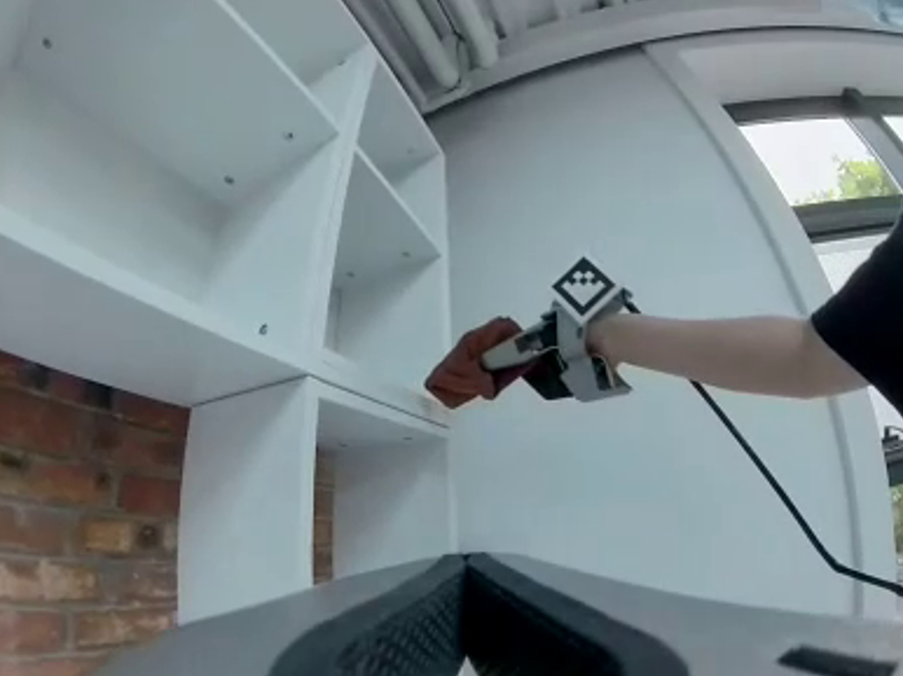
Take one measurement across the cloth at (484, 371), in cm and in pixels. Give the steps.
Actual span ≈ 8.8 cm
Opposite edges: (459, 339), (501, 392)
Span in the image = sqrt((501 - 459)^2 + (392 - 339)^2) = 68 px
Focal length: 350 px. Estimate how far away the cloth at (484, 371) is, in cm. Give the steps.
Distance = focal length * actual span / span in the image = 350 * 8.8 / 68 = 45.3 cm
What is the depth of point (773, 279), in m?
0.670
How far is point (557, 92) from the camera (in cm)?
113.3
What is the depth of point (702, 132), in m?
0.840
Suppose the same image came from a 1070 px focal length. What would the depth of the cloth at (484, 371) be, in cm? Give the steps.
Distance = focal length * actual span / span in the image = 1070 * 8.8 / 68 = 138.5 cm
